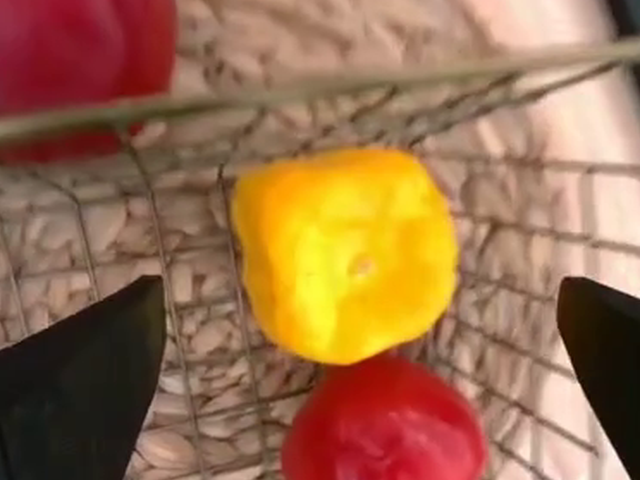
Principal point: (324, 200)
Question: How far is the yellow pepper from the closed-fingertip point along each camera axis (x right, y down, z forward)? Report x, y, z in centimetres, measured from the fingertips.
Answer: (-0.4, -1.5, 6.6)

